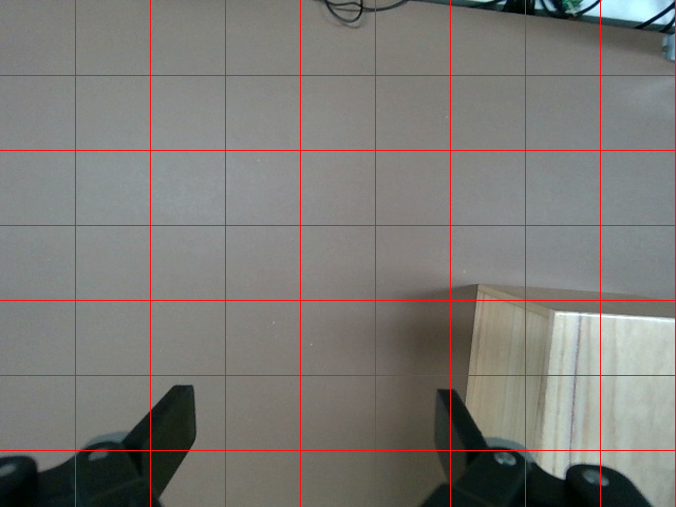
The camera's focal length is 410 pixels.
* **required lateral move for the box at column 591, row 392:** Right.
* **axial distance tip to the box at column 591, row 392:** 25.8 cm.
